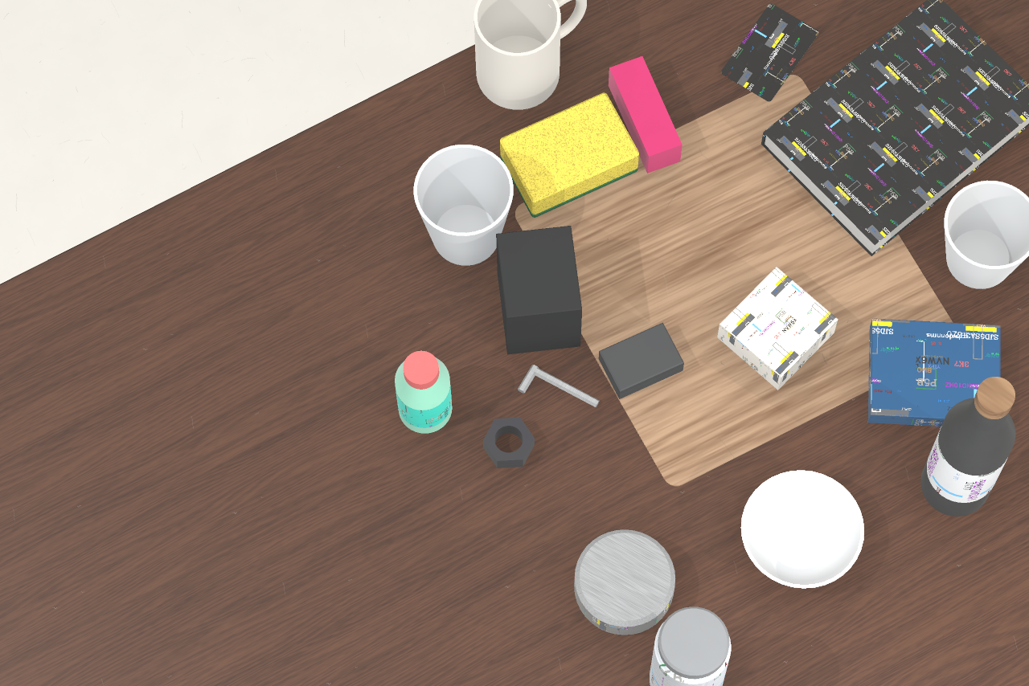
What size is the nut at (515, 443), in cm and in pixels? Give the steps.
True size ≈ 4.4 cm
Edges: (483, 443), (534, 443)
Size in the image = 534 - 483 = 51 px
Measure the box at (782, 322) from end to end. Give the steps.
True size ≈ 8.0 cm
Edges: (745, 360), (809, 295)
Size in the image = √((809 - 745)² + (360 - 295)²) = 91 px
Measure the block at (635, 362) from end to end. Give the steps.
True size ≈ 6.4 cm
Edges: (608, 375), (674, 345)
Size in the image = √((674 - 608)² + (375 - 345)²) = 72 px
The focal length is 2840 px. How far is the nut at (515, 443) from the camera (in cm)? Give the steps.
Depth = focal length × true size / size in the image = 2840 × 4.4 / 51 = 245.0 cm
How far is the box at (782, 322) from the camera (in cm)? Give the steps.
Depth = focal length × true size / size in the image = 2840 × 8.0 / 91 = 249.7 cm
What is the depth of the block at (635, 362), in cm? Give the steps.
Depth = focal length × true size / size in the image = 2840 × 6.4 / 72 = 252.4 cm
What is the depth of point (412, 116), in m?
2.583
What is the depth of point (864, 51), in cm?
257.1
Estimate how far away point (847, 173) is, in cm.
253.0
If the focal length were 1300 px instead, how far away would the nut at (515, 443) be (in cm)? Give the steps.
Depth = focal length × true size / size in the image = 1300 × 4.4 / 51 = 112.2 cm
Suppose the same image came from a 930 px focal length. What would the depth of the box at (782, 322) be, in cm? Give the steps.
Depth = focal length × true size / size in the image = 930 × 8.0 / 91 = 81.8 cm
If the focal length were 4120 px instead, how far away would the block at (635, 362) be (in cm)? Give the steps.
Depth = focal length × true size / size in the image = 4120 × 6.4 / 72 = 366.2 cm
